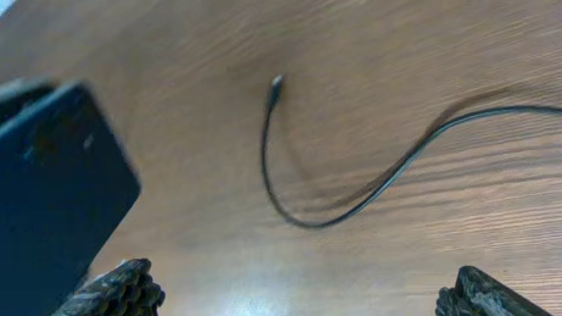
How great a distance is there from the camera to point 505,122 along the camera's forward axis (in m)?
0.26

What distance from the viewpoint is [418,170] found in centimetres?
30.1

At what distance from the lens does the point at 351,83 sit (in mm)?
325

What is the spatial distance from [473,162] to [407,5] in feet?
0.42

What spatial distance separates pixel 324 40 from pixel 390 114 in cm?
8.6

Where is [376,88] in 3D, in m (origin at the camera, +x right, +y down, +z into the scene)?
(0.077, -0.056, 0.313)

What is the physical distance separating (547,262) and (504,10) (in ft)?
0.57

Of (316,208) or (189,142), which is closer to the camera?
(316,208)

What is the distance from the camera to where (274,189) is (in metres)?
0.38

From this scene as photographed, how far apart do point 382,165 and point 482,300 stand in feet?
0.80

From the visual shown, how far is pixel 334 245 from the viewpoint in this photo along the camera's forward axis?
1.150 feet

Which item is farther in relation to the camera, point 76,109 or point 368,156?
point 368,156

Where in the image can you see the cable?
[407,164]

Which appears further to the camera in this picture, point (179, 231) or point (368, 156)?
point (179, 231)

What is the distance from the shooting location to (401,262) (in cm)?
31.7

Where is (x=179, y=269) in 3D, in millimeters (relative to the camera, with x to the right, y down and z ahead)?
(-116, 128, 471)

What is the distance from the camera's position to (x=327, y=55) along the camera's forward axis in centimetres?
33.5

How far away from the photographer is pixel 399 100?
304 millimetres
